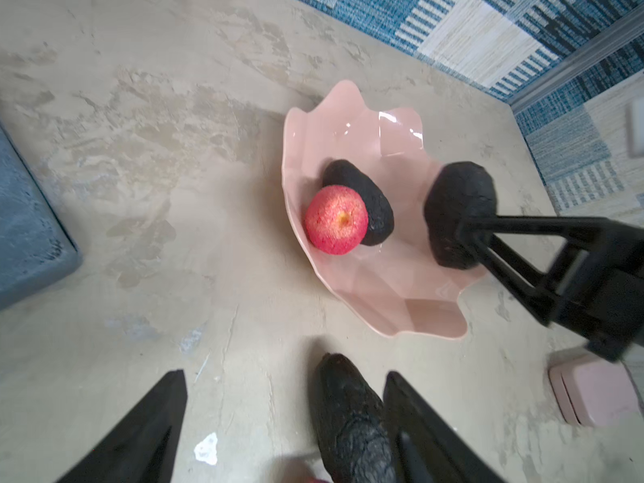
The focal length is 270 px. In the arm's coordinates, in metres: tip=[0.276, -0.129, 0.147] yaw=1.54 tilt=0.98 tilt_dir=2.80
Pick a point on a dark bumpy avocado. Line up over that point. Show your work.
Dark bumpy avocado: at (462, 195)
Spot straight below the gripper: (207, 380)
Offset right in the image: about 0.172 m
Offset up in the image: about 0.126 m
Image right, in the arm's axes = (cos(yaw), sin(yaw)) = (cos(1.54), sin(1.54)) = (0.031, 1.000)
Image up, in the arm's axes = (-sin(yaw), cos(yaw)) = (-1.000, 0.031)
Move = offset right * image right + offset up * image up = 0.172 * (0.031, 1.000) + 0.126 * (-1.000, 0.031) = (-0.121, 0.176) m
Target = tip + move = (0.276, -0.129) + (-0.121, 0.176) = (0.155, 0.047) m
Distance to move = sqrt((-0.121)^2 + 0.176^2) = 0.214 m
Lined up to begin with (within 0.02 m)? 0.214 >= 0.02, so no
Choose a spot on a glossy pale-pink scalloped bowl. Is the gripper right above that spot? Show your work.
Glossy pale-pink scalloped bowl: at (390, 280)
Spot straight below the gripper: (207, 380)
Offset right in the image: about 0.188 m
Offset up in the image: about 0.089 m
Image right, in the arm's axes = (cos(yaw), sin(yaw)) = (cos(1.54), sin(1.54)) = (0.031, 1.000)
Image up, in the arm's axes = (-sin(yaw), cos(yaw)) = (-1.000, 0.031)
Move = offset right * image right + offset up * image up = 0.188 * (0.031, 1.000) + 0.089 * (-1.000, 0.031) = (-0.083, 0.191) m
Target = tip + move = (0.276, -0.129) + (-0.083, 0.191) = (0.193, 0.062) m
Distance to move = sqrt((-0.083)^2 + 0.191^2) = 0.208 m
Lined up (within 0.02 m)? 0.208 >= 0.02, so no
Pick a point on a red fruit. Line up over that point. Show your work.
Red fruit: at (336, 215)
Spot straight below the gripper: (207, 380)
Offset right in the image: about 0.077 m
Offset up in the image: about 0.110 m
Image right, in the arm's axes = (cos(yaw), sin(yaw)) = (cos(1.54), sin(1.54)) = (0.031, 1.000)
Image up, in the arm's axes = (-sin(yaw), cos(yaw)) = (-1.000, 0.031)
Move = offset right * image right + offset up * image up = 0.077 * (0.031, 1.000) + 0.110 * (-1.000, 0.031) = (-0.108, 0.080) m
Target = tip + move = (0.276, -0.129) + (-0.108, 0.080) = (0.168, -0.049) m
Distance to move = sqrt((-0.108)^2 + 0.080^2) = 0.134 m
Lined up to begin with (within 0.02 m)? 0.134 >= 0.02, so no
